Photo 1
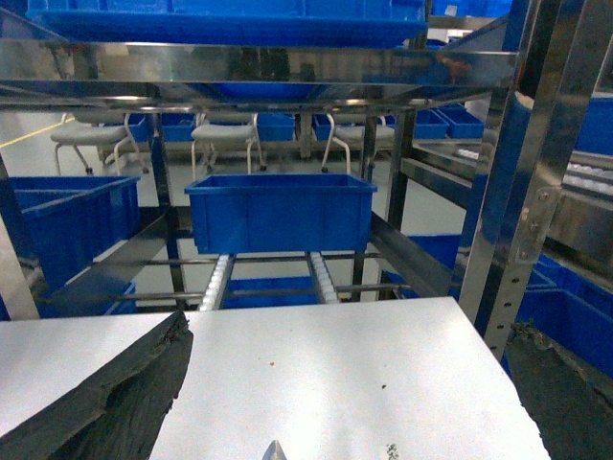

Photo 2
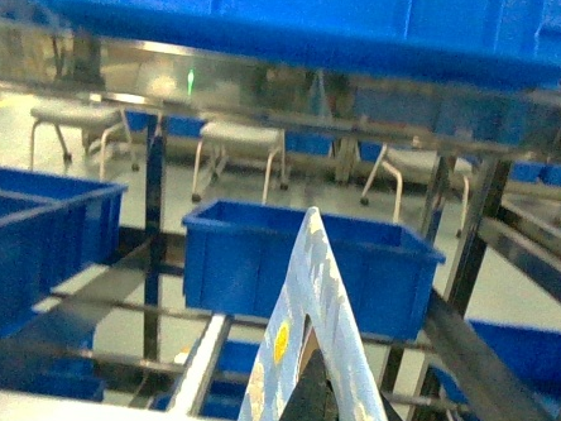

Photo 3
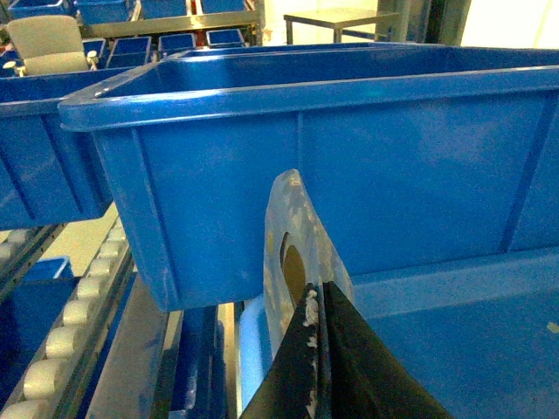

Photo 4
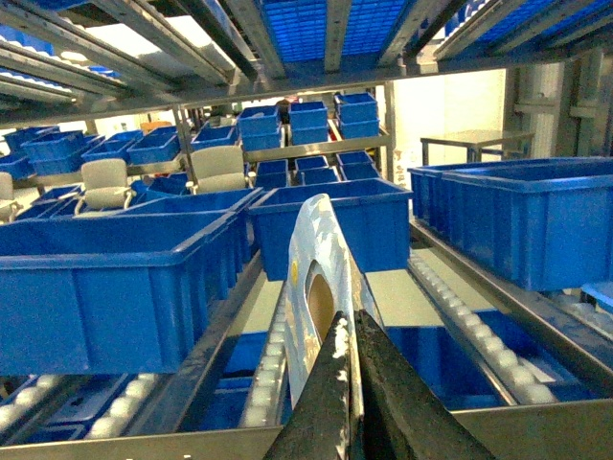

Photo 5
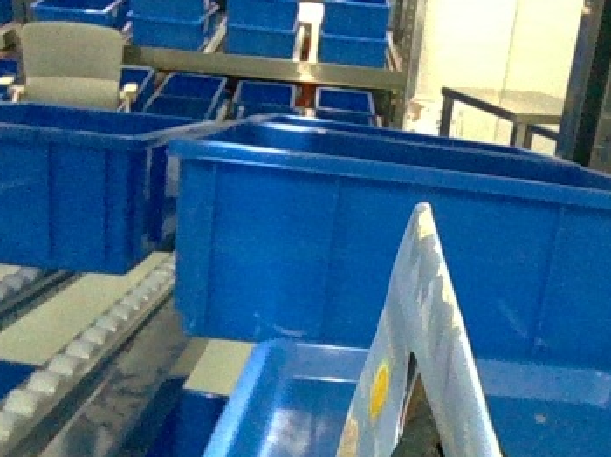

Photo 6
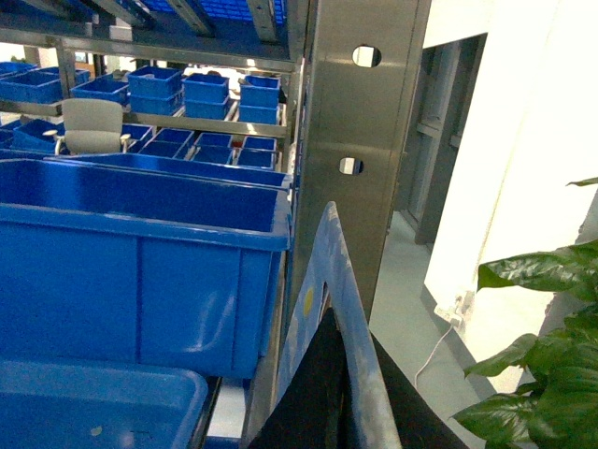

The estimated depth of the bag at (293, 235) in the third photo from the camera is 5.3 in.
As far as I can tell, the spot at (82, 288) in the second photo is 32.3 in from the camera.
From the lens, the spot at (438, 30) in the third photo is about 28.8 in away.
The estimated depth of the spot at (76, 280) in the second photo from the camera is 40.2 in.
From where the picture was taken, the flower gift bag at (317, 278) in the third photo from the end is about 5.5 in away.
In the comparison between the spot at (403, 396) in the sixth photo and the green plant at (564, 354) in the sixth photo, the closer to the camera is the spot at (403, 396) in the sixth photo.
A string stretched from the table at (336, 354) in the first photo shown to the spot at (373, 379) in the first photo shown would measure 2.3 in.
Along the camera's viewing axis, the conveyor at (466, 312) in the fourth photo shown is 24.7 in out.
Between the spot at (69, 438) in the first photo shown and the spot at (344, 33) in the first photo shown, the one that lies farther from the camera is the spot at (344, 33) in the first photo shown.
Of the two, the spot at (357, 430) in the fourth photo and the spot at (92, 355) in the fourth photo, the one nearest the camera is the spot at (357, 430) in the fourth photo.
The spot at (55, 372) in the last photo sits 14.9 in from the camera.
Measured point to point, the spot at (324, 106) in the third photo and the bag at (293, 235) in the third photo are 4.5 in apart.
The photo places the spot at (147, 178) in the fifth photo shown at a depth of 33.8 in.
